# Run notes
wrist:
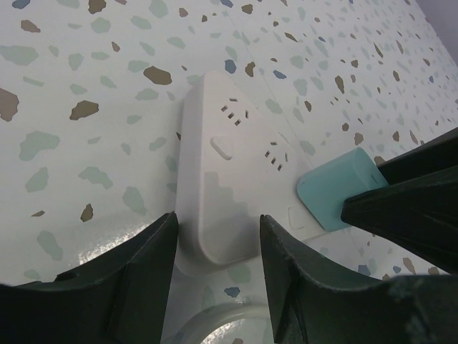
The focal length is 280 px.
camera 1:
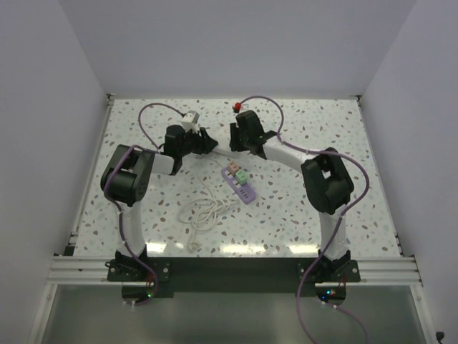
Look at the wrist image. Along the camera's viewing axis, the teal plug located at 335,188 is 16.5 cm out.
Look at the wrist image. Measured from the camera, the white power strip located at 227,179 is 15.9 cm away.
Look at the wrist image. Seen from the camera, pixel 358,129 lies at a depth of 31.3 cm.
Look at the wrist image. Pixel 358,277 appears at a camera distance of 6.9 cm.
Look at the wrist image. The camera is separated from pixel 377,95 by 35.9 cm.
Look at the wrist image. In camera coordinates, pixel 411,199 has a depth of 13.6 cm.
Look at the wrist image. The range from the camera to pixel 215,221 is 14.2 cm.
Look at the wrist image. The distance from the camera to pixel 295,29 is 32.1 cm.
